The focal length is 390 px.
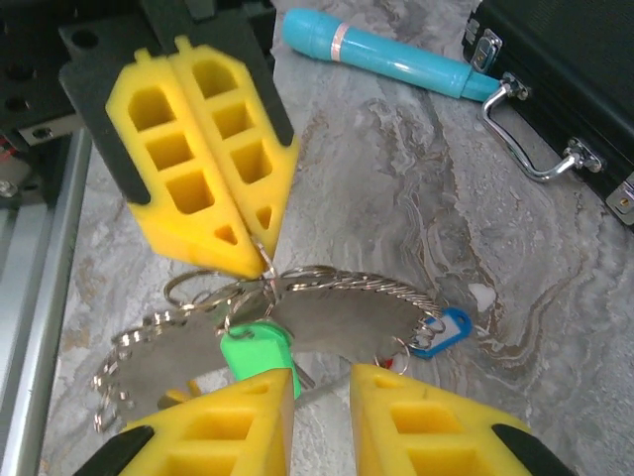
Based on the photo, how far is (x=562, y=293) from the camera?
27.6 centimetres

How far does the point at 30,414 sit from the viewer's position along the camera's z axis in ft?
0.769

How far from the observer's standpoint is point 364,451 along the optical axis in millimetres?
72

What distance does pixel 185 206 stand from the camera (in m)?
0.111

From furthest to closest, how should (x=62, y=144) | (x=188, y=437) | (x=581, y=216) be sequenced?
(x=62, y=144) → (x=581, y=216) → (x=188, y=437)

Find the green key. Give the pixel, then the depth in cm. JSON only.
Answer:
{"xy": [256, 349], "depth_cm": 12.3}

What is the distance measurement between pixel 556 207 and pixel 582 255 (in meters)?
0.046

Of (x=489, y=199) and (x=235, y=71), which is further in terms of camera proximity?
(x=489, y=199)

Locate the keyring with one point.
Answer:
[337, 283]

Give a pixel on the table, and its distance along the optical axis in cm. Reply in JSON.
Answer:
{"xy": [396, 189], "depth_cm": 32.8}

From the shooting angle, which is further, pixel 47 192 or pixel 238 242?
pixel 47 192

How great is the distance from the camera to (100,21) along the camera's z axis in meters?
0.100

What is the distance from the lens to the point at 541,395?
0.782ft

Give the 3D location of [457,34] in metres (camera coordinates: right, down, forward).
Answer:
(0.167, -0.245, 0.460)

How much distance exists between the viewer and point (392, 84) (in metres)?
0.406

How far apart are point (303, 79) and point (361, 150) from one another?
119 mm

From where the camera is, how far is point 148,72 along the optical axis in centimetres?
9.8

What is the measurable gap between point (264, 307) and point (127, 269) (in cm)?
20.8

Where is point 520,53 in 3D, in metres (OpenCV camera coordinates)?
(0.184, -0.169, 0.349)

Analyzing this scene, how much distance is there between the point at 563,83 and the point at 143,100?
343 mm
